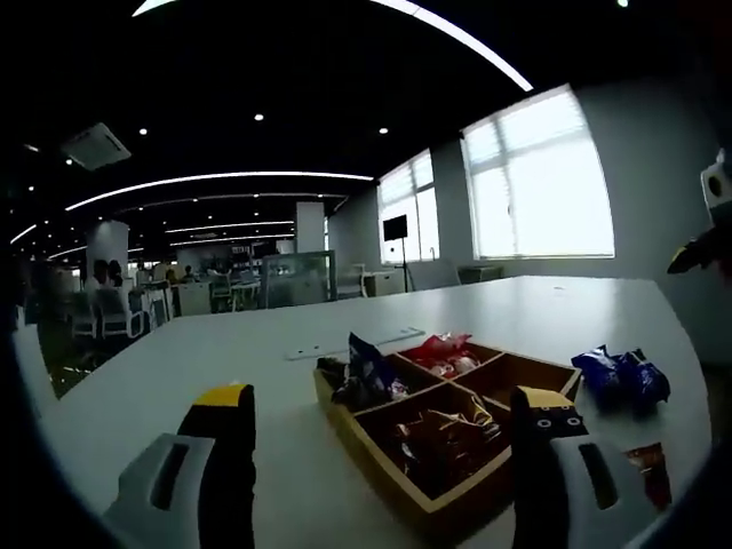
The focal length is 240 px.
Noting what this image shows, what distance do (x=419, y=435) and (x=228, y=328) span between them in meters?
0.657

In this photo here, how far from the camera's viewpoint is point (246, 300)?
143.53 inches

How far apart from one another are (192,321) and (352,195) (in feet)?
17.590

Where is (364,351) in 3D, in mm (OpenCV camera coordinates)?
(-15, 69, 219)

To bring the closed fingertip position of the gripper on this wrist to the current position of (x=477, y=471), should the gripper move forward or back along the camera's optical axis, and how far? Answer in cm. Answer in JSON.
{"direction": "back", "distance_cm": 2.7}

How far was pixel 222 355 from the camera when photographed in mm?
385

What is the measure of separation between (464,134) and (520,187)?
1160 mm

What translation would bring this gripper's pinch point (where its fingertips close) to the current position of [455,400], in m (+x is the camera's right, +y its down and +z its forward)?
(0.070, 0.058, 0.063)

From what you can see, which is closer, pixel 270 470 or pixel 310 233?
pixel 270 470

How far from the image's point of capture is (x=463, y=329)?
0.505m

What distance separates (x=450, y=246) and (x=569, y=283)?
214.0 cm

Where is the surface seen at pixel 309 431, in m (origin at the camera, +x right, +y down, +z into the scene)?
(-0.069, 0.149, 0.192)

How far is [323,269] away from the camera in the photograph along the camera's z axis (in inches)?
51.65

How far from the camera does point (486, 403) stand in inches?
6.27

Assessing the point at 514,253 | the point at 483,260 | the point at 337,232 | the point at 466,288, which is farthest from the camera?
the point at 337,232

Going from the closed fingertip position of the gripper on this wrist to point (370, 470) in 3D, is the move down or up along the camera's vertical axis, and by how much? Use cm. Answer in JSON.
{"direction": "down", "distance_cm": 7.7}

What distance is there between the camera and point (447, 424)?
0.416ft

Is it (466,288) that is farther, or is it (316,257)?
(316,257)

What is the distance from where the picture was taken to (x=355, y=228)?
5.639m

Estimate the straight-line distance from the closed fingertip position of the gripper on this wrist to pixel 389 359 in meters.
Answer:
0.167

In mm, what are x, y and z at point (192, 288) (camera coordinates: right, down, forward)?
(-3941, 211, 3925)

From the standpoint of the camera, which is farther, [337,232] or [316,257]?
[337,232]

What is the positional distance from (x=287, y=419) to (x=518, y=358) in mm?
265

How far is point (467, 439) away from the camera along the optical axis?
118 mm

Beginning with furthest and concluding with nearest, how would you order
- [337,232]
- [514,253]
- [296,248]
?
[337,232]
[296,248]
[514,253]

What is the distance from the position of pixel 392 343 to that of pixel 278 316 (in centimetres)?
48.3

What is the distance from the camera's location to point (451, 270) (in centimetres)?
177.9
